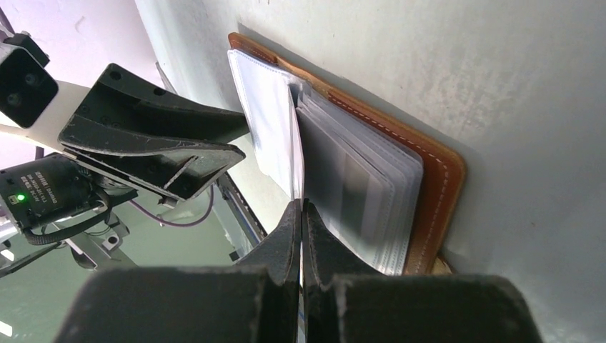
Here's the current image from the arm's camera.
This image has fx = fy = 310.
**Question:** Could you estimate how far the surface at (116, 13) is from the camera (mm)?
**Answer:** 660 millimetres, roughly.

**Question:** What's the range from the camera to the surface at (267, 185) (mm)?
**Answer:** The surface at (267, 185) sits about 281 millimetres away.

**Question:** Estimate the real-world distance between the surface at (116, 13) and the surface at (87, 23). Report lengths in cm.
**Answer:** roughly 6.1 centimetres

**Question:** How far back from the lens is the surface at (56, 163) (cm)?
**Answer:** Maybe 27.0 centimetres.

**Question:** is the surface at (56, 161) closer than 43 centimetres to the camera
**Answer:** yep

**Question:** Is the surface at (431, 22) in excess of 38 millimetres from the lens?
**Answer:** yep

